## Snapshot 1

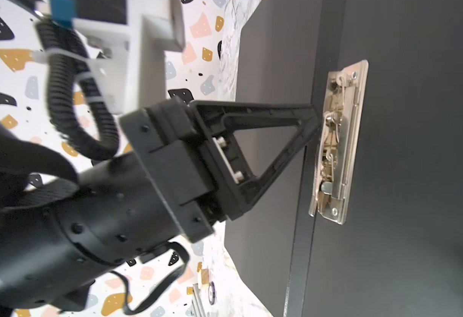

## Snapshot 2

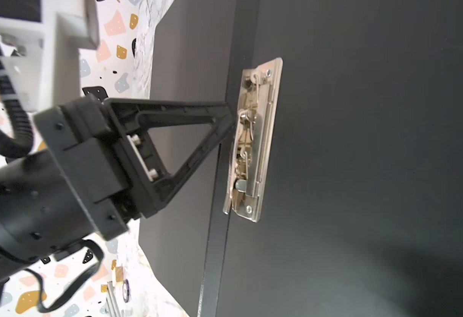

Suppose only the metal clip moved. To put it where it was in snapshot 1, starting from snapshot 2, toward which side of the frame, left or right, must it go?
right

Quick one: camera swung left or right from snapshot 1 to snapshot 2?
right

